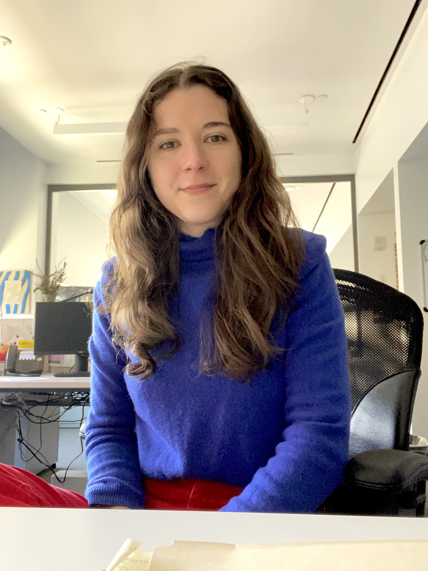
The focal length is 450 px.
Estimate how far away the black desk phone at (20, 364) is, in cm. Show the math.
Opposite edges: (5, 361), (43, 361)
True span across the line of sight: about 24.3 cm
Span in the image = 43 - 5 = 38 px
Depth = focal length * true span / span in the image = 450 * 24.3 / 38 = 287.8 cm
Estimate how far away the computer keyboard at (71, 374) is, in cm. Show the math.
Opposite edges: (53, 374), (90, 373)
True span across the line of sight: about 21.7 cm
Span in the image = sqrt((90 - 53)^2 + (374 - 373)^2) = 37 px
Depth = focal length * true span / span in the image = 450 * 21.7 / 37 = 263.9 cm
